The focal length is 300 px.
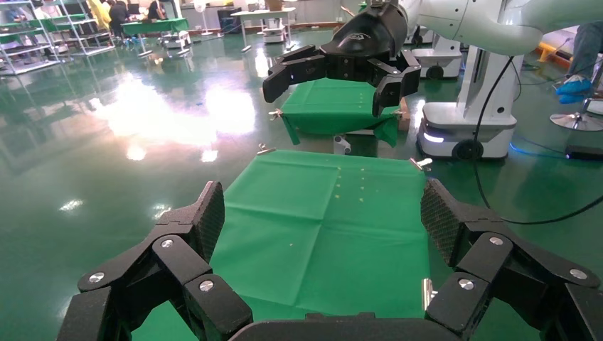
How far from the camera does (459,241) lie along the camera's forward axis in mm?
121

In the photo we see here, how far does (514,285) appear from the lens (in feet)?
0.329

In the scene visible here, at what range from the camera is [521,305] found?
10.1 cm

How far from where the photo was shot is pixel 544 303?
0.096 meters

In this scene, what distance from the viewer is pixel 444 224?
0.130 m
